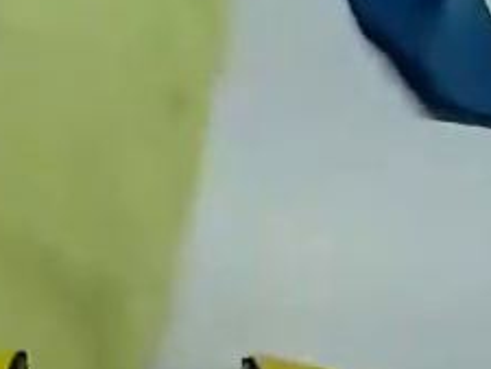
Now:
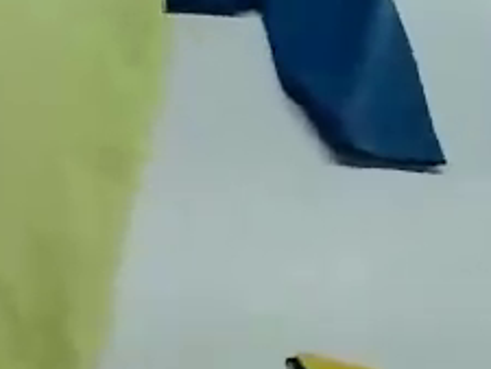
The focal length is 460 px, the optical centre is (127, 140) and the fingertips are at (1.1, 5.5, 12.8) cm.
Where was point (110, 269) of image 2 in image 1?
[173, 238]
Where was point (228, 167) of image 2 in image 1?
[312, 117]
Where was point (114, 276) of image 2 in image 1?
[178, 245]
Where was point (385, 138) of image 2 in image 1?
[473, 94]
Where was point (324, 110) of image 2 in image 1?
[409, 59]
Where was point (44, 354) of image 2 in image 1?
[100, 340]
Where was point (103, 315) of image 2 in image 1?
[165, 292]
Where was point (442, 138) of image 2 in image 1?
out of view
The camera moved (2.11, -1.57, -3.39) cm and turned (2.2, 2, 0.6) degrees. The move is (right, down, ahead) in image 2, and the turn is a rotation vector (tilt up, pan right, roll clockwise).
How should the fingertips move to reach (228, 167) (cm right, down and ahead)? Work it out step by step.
Match in image 1: (312, 117)
Lens distortion: too large to triangulate
Depth ≈ 20.2 cm
Right of the camera = (x - centre x) × depth / focal length = (228 - 127) × 20.2 / 460 = 4.4 cm
Down from the camera = (y - centre y) × depth / focal length = (167 - 140) × 20.2 / 460 = 1.2 cm
Offset = (right, down, depth) - fingertips = (4.4, 1.2, 20.2) - (1.1, 5.5, 12.8) = (3.3, -4.3, 7.4) cm
Between the fingers? no
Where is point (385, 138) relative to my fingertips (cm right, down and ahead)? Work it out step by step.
Match in image 1: (473, 94)
Lens distortion: too large to triangulate
Depth ≈ 20.0 cm
Right of the camera ≈ 12.6 cm
Down from the camera ≈ -0.1 cm
Offset = (right, down, depth) - fingertips = (12.6, -0.1, 20.0) - (1.1, 5.5, 12.8) = (11.5, -5.6, 7.2) cm
Between the fingers? no
